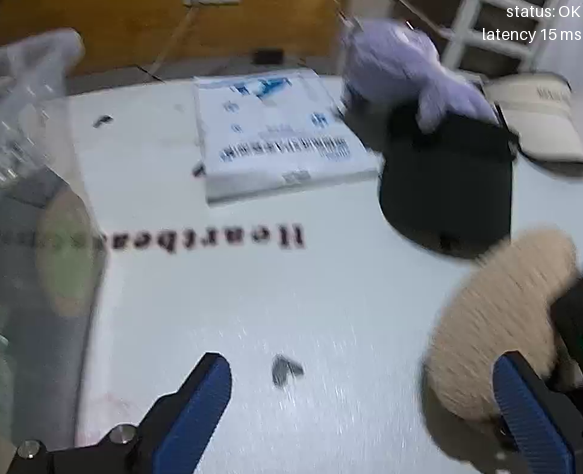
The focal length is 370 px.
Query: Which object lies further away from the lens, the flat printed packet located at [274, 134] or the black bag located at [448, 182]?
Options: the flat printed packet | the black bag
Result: the flat printed packet
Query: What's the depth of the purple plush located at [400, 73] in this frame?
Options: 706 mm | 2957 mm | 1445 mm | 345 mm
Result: 345 mm
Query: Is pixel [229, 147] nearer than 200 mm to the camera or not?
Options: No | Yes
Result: No
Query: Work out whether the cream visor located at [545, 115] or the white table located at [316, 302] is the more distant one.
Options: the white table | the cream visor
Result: the cream visor
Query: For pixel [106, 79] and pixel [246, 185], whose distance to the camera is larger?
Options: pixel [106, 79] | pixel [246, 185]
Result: pixel [106, 79]
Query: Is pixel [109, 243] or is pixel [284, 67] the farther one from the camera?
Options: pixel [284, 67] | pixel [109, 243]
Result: pixel [284, 67]
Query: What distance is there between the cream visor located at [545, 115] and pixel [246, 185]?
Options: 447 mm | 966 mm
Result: 447 mm
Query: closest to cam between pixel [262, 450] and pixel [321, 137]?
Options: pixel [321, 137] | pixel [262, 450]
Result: pixel [262, 450]
